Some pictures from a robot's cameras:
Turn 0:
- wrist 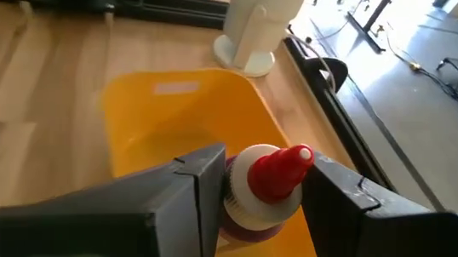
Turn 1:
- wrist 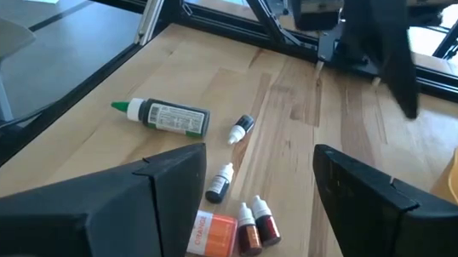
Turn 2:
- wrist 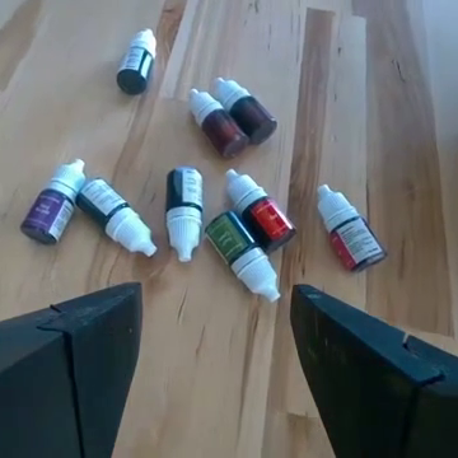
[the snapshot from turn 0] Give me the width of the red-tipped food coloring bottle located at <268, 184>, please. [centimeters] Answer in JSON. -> {"answer_cm": 2.5}
